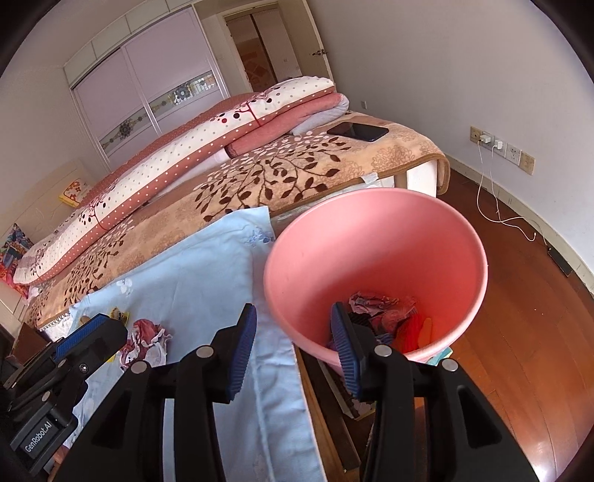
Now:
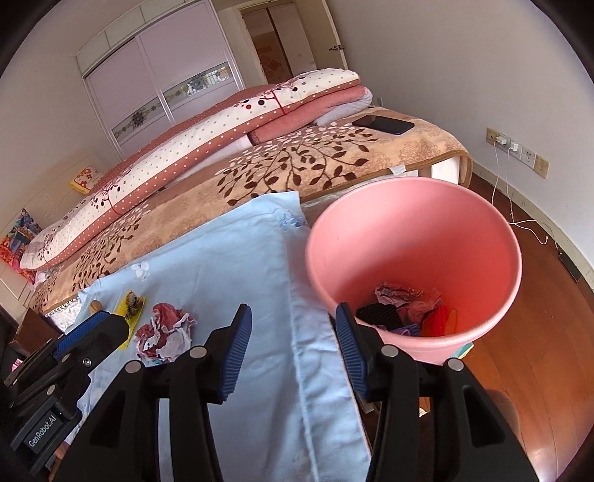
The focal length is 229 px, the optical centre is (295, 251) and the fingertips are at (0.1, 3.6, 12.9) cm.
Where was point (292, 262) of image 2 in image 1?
[256, 279]
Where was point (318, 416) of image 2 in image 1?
[273, 426]
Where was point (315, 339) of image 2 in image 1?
[272, 354]
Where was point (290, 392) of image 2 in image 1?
[249, 404]
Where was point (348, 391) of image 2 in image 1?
[302, 403]
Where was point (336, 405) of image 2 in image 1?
[290, 416]
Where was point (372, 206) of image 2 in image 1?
[337, 220]
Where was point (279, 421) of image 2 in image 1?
[240, 430]
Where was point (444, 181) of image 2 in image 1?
[410, 190]
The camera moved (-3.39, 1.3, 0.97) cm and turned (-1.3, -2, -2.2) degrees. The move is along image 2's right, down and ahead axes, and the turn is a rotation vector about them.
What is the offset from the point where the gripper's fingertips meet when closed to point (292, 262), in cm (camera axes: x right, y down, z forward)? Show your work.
Same point in image 1: (256, 279)
Lens distortion: small
Without the rotation = (256, 279) rotated by (1.3, 2, 2.2) degrees = (263, 272)
Parallax in x = 263 − 292 = -29 px
Pixels from centre = 263 − 295 = -32 px
Depth = (focal length × move right − pixels from centre × move ahead) / parallax = (229 × (-3.39) − (-32) × 0.97) / (-29) = (-776.31 − (-31.04)) / (-29) = -745.27 / (-29) = 25.7 cm
Right of the camera = (x − centre x) × depth / focal length = (292 − 295) × 25.7 / 229 = -0.3 cm
Down from the camera = (y − centre y) × depth / focal length = (262 − 251) × 25.7 / 229 = 1.2 cm
Offset = (right, down, depth) − fingertips = (-0.3, 1.2, 25.7) − (0.1, 3.6, 12.9) = (-0.4, -2.4, 12.8) cm
Between the fingers? no
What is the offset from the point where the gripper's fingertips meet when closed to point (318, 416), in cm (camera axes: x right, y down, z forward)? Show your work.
Same point in image 1: (273, 426)
Lens distortion: too large to triangulate
Depth ≈ 13.6 cm
Right of the camera ≈ 1.7 cm
Down from the camera ≈ 12.1 cm
Offset = (right, down, depth) − fingertips = (1.7, 12.1, 13.6) − (0.1, 3.6, 12.9) = (1.6, 8.5, 0.7) cm
Between the fingers? no
